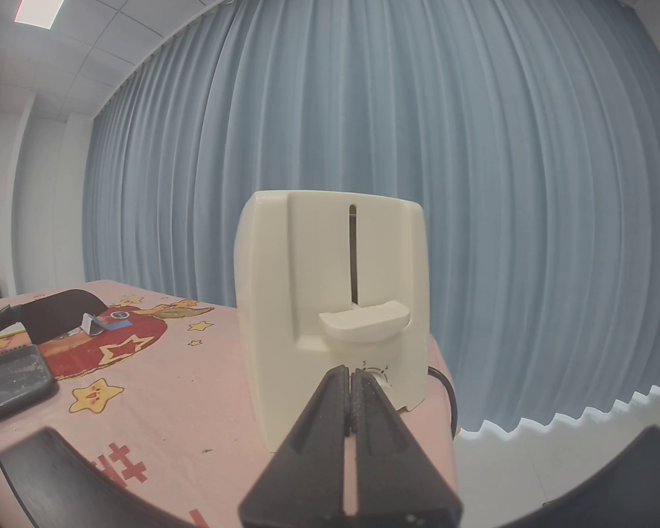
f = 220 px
**Question:** Of pixel (x=445, y=330) and pixel (x=163, y=177), which has the smaller depth?
**Answer:** Pixel (x=445, y=330).

**Question:** How far from the camera would you say pixel (x=256, y=303) is? No need to be exact.
**Answer:** 0.11m.

**Question:** Between pixel (x=256, y=303) and pixel (x=385, y=337), what's the distance? No need to be exact.
**Answer:** 0.07m.

**Question:** Work out whether pixel (x=385, y=337) or pixel (x=511, y=332) is the more distant one.
**Answer:** Pixel (x=511, y=332).

**Question:** In this photo, does pixel (x=295, y=344) lie less than 0.05m from the point the shot was taken from? Yes or no?
**Answer:** No.

**Question:** Estimate the distance that separates pixel (x=511, y=332) and pixel (x=445, y=330). No need to be exact.
**Answer:** 0.27m.

**Question:** 0.1m — is pixel (x=166, y=359) closer than that to the camera? Yes or no?
**Answer:** No.

